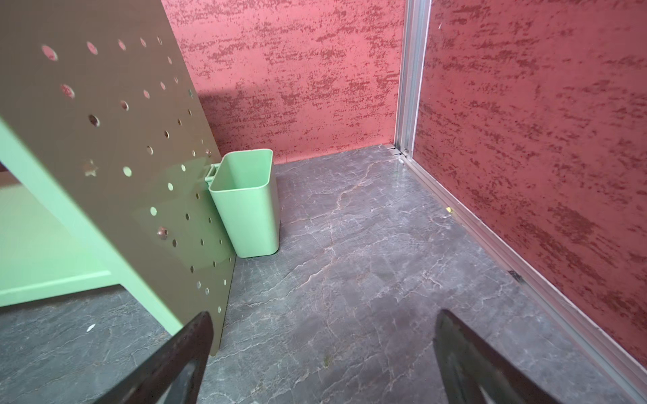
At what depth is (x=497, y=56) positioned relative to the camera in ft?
0.963

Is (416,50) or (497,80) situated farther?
(416,50)

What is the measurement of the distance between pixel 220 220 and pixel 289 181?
184 millimetres

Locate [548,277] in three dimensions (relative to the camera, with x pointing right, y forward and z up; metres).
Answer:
(0.282, 0.278, -0.094)

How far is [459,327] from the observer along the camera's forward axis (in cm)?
8.1

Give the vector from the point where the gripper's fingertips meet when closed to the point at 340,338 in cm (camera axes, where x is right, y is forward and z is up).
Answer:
(2.1, 11.8, -7.5)

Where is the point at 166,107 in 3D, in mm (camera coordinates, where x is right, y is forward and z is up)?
(-136, 201, 74)

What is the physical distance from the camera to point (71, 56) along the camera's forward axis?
11.6cm

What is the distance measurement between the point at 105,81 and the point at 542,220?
1.431ft

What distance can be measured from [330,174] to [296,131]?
12.9cm

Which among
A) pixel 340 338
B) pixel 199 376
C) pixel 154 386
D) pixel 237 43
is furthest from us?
pixel 237 43

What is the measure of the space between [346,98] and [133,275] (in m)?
0.454

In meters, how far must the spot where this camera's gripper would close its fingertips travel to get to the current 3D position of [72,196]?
0.125

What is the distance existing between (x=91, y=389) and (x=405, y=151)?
57.4 centimetres

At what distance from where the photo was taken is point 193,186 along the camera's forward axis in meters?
0.222

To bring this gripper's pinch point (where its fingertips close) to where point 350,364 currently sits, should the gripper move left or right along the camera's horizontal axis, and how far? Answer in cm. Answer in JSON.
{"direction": "right", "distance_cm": 2.8}

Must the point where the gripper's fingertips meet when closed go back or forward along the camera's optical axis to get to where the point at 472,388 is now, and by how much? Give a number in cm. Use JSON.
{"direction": "back", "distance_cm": 1.7}

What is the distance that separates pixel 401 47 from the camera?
450 mm

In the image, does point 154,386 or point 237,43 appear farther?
point 237,43

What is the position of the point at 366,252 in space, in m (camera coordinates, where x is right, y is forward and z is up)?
(0.060, 0.287, -0.066)

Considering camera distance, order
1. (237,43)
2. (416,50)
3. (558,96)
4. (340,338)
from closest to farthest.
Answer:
(340,338) → (558,96) → (237,43) → (416,50)

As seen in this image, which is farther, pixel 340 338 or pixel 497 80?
pixel 497 80

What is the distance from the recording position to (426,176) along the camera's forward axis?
0.418m

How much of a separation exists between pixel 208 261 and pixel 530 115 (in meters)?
0.395

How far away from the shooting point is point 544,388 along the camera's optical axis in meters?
0.170

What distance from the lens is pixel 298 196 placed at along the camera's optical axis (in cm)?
39.9

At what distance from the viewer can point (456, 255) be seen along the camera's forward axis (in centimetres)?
27.1
